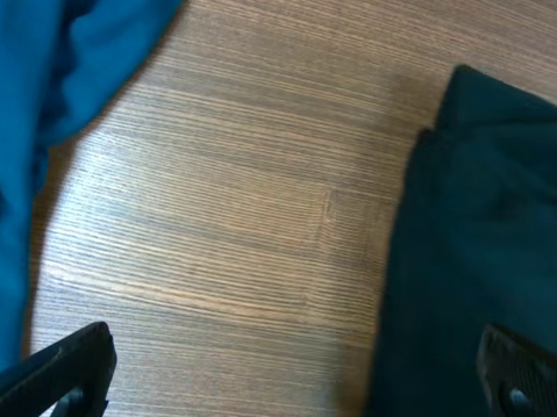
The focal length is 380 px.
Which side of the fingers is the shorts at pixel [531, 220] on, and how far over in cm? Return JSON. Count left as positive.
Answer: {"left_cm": -17.9}
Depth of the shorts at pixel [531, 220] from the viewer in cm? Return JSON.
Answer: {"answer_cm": 28.8}
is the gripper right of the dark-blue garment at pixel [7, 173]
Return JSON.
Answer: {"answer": true}
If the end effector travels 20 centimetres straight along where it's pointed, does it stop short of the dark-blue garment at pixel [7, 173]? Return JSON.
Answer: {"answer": false}
